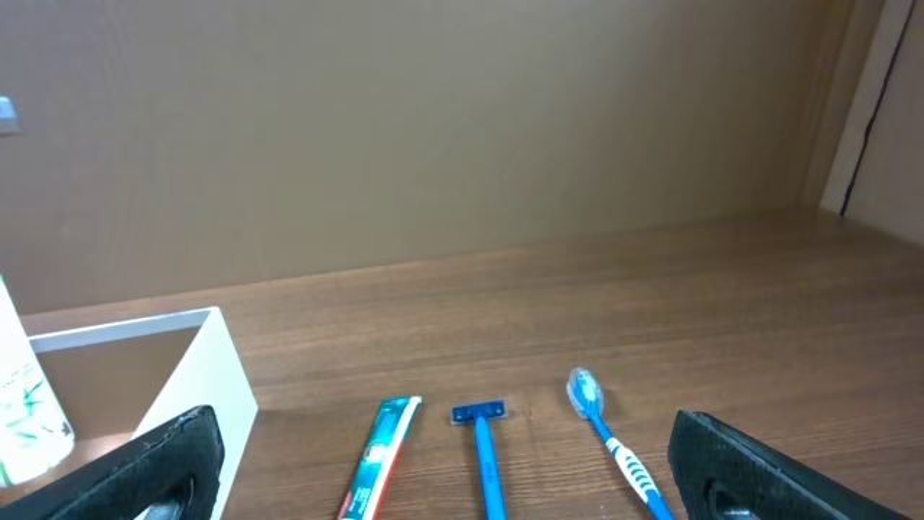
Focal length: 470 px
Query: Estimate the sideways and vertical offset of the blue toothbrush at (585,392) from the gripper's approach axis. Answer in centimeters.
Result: Move the gripper 9.2 cm to the right and 16.0 cm down.
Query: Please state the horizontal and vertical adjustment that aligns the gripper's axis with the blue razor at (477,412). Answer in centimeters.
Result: The alignment correction needed for the blue razor at (477,412) in the tool frame is 1.3 cm to the right and 18.0 cm down.
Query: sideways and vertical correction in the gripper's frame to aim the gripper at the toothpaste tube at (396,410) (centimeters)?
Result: The sideways and vertical offset from the gripper's axis to the toothpaste tube at (396,410) is 4.8 cm to the left and 18.2 cm down.
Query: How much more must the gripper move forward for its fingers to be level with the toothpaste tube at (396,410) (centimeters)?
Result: About 20.4 cm, forward only.
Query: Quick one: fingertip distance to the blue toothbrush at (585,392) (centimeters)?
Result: 27.1 cm in a straight line.
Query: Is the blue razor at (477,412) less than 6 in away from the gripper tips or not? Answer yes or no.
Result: no
